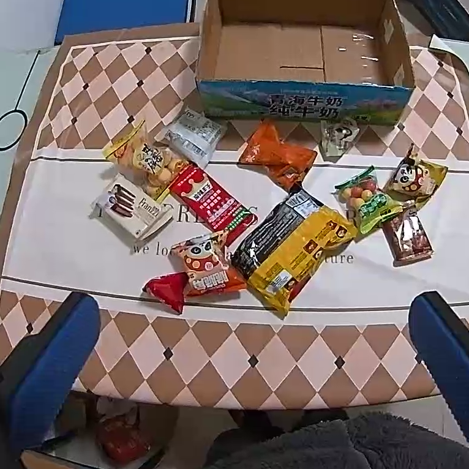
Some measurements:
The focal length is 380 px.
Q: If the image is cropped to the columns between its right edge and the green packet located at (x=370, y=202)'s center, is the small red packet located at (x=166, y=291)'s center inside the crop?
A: No
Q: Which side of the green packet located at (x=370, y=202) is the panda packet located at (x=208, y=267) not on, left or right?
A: Right
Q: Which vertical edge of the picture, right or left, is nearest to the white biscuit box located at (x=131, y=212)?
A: Left
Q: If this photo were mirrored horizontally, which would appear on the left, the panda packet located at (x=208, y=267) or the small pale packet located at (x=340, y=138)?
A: The small pale packet
